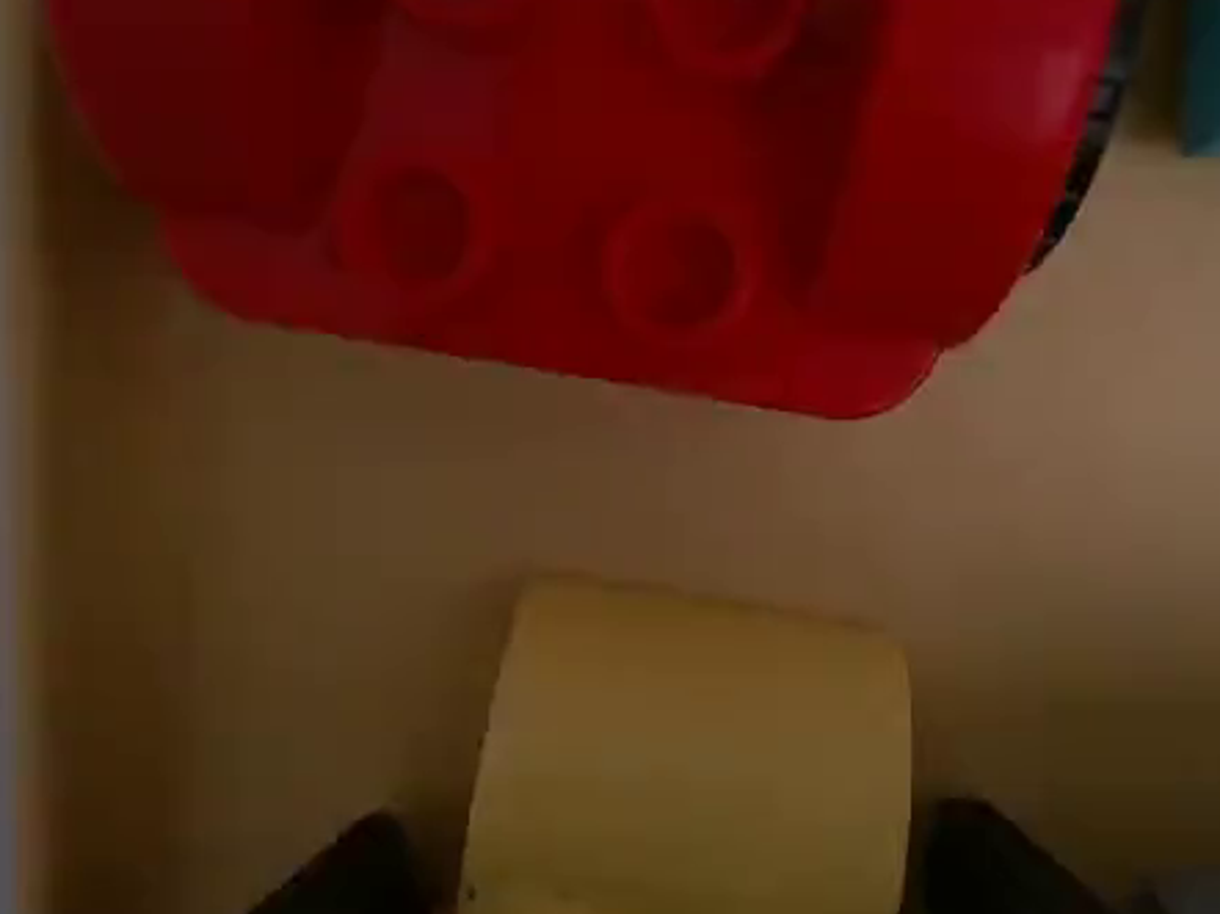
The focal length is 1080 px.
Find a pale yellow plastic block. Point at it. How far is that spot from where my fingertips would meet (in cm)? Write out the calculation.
Where the fingertips would meet: pixel (675, 868), depth: about 9.5 cm
Pale yellow plastic block: pixel (688, 757), depth: about 7.9 cm
Forward = object depth - fingertip depth = 7.9 - 9.5 = -1.6 cm
Right of the fingertips: about 0.1 cm
Down from the fingertips: about -1.4 cm
Total distance = sqrt(forward^2 + right^2 + down^2) = sqrt((-1.6)^2 + 0.1^2 + (-1.4)^2) = 2.1 cm
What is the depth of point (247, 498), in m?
0.09
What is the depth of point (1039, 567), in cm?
9.1
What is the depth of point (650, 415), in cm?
8.9
